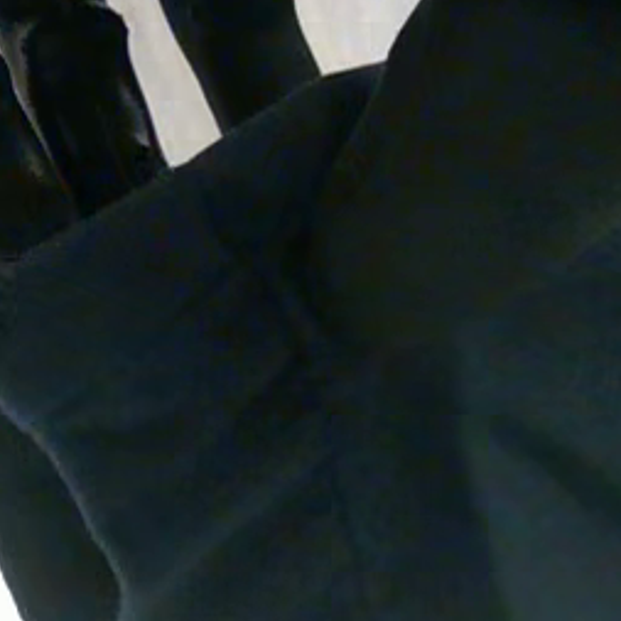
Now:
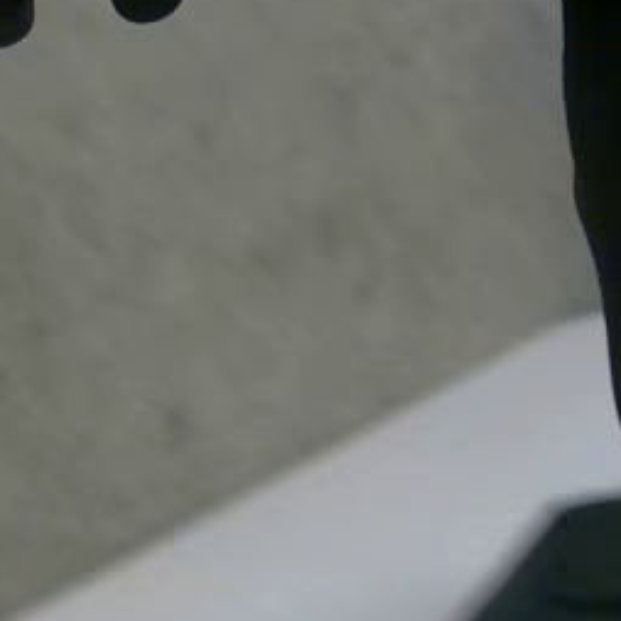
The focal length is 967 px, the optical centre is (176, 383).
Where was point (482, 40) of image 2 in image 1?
out of view
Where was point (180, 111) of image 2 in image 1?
out of view
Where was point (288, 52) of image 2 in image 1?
out of view
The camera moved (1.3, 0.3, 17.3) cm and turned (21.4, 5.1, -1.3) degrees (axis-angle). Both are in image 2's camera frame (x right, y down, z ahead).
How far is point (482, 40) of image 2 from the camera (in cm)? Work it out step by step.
Match in image 1: out of view, so can't triangulate
Estimated depth ≈ 85.2 cm
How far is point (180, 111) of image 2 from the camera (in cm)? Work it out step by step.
Match in image 1: out of view, so can't triangulate
Estimated depth ≈ 68.8 cm
